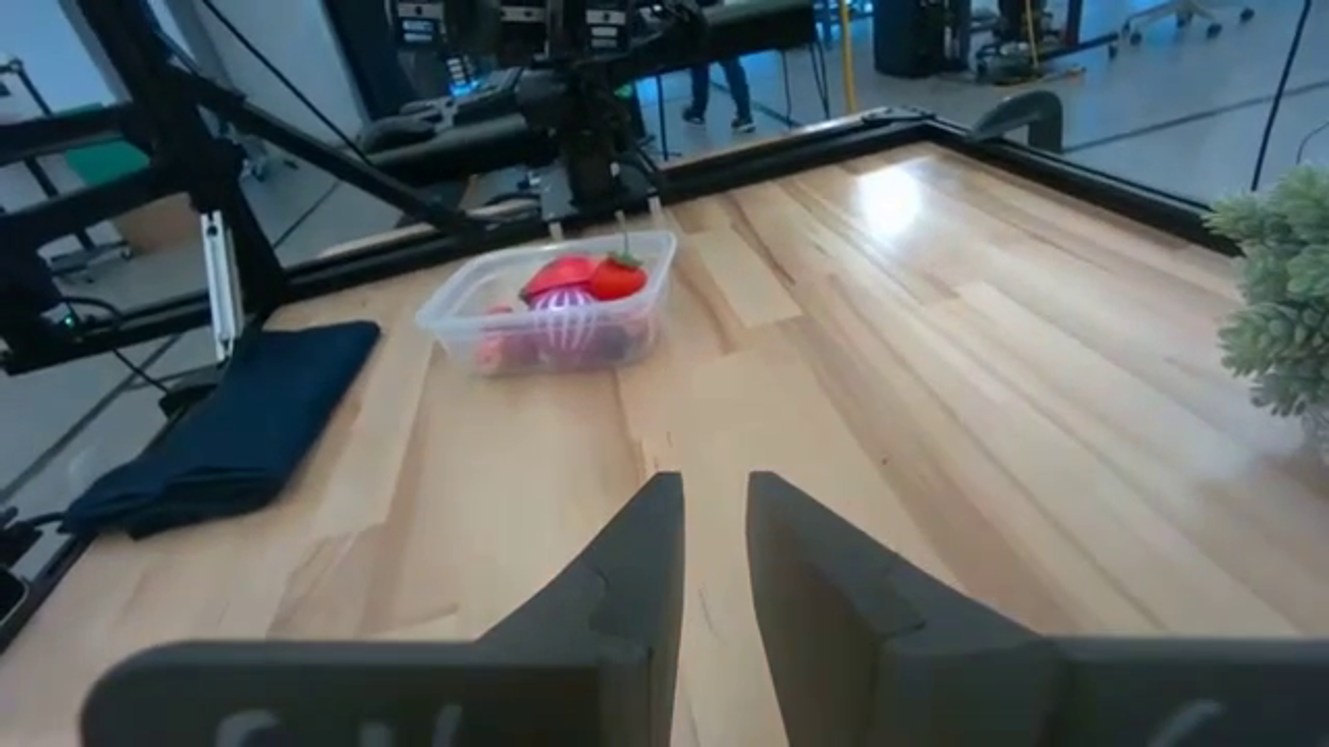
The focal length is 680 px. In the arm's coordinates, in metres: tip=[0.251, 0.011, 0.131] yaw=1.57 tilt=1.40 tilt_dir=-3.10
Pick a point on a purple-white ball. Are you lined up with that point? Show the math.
Purple-white ball: pixel (557, 318)
Spot straight below the gripper: below the picture
Gap right in the picture ~ -0.100 m
Gap up in the picture ~ 0.302 m
Picture right, in the arm's axes = (cos(yaw), sin(yaw)) = (cos(1.57), sin(1.57)) = (0.001, 1.000)
Picture up, in the arm's axes = (-sin(yaw), cos(yaw)) = (-1.000, 0.001)
Move = gap right * picture right + gap up * picture up = -0.100 * (0.001, 1.000) + 0.302 * (-1.000, 0.001) = (-0.302, -0.100) m
New position = tip + move = (0.251, 0.011) + (-0.302, -0.100) = (-0.051, -0.089) m
Distance to move = sqrt((-0.302)**2 + (-0.100)**2) = 0.318 m
Lined up (within 0.02 m)? 0.318 >= 0.02, so no
